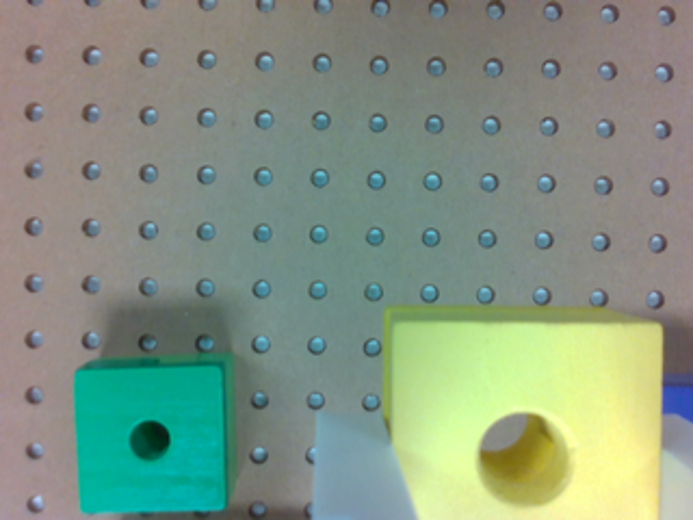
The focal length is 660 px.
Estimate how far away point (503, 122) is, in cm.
29.3
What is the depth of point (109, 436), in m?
0.268
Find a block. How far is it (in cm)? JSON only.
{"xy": [154, 419], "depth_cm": 26.8}
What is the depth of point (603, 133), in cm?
29.4
